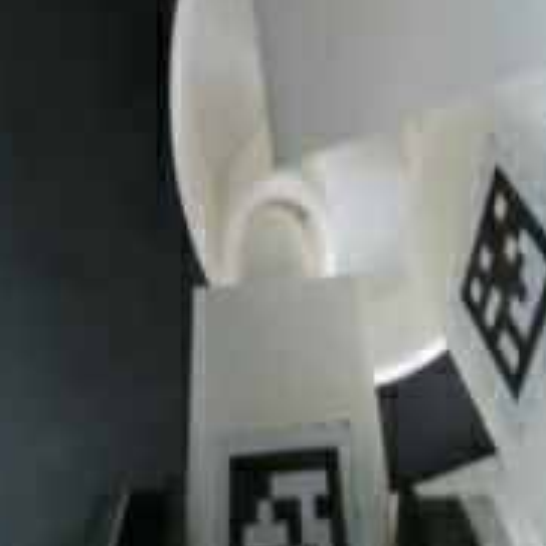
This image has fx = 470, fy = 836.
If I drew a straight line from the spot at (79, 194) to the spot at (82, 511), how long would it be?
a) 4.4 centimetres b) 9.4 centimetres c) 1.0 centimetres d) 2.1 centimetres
b
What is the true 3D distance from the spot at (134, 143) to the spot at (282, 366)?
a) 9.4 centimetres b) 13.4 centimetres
a
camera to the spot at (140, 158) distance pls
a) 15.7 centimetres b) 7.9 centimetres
a
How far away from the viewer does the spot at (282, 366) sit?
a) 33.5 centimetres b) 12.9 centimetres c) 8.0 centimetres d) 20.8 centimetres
c
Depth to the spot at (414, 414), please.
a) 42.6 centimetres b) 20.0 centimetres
b
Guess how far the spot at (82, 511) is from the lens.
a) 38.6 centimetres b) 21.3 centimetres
b
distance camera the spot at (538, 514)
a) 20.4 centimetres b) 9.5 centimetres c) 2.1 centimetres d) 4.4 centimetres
b
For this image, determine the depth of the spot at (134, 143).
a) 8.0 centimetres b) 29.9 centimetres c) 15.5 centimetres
c
